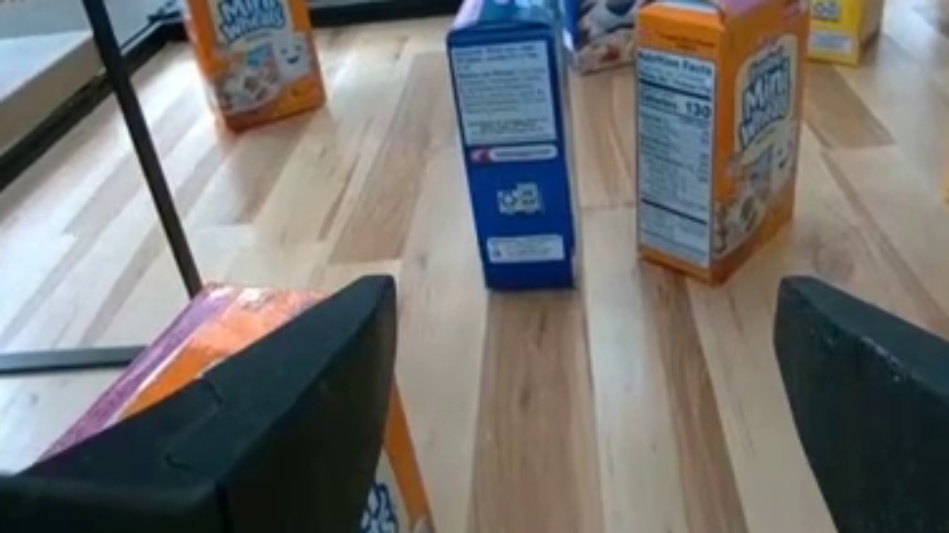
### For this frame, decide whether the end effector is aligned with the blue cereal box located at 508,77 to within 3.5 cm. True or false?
true

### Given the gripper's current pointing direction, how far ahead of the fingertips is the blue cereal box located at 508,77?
8.5 in

